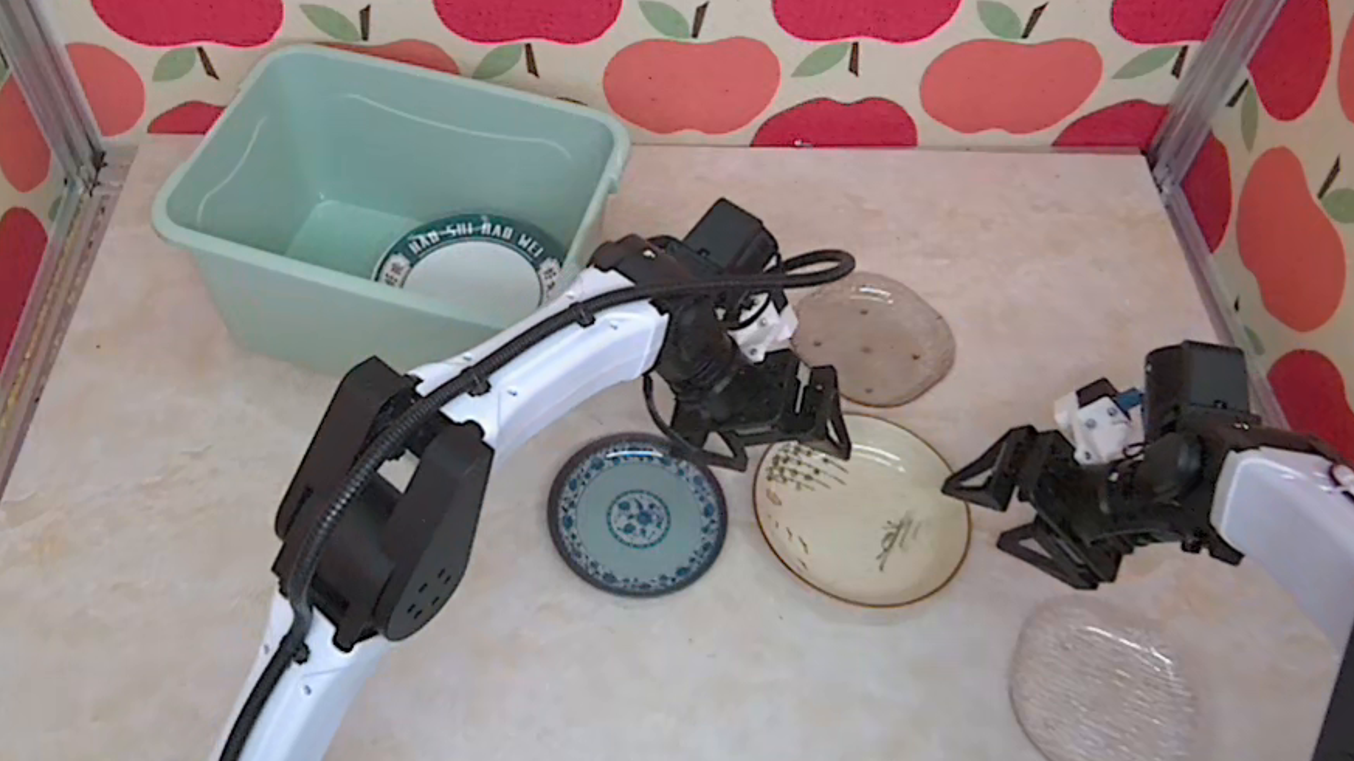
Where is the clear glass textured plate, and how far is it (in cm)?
(1111, 696), 86.9 cm
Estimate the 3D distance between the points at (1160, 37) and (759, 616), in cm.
72.6
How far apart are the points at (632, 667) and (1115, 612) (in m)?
0.39
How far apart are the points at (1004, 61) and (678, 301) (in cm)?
65.2
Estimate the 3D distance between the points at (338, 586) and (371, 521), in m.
0.04
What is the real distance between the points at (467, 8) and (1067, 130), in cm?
67.2
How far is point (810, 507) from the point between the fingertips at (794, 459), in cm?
6.9
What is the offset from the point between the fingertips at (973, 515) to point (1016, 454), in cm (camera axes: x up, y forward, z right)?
6.0, -7.3, 0.6
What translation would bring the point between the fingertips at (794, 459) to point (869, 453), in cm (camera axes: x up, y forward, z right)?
-0.7, 6.8, 7.9
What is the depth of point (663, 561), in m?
0.93
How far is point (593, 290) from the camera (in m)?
0.71
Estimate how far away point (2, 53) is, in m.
1.12
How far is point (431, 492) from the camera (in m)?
0.57
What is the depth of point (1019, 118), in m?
1.25
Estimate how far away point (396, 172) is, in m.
1.10
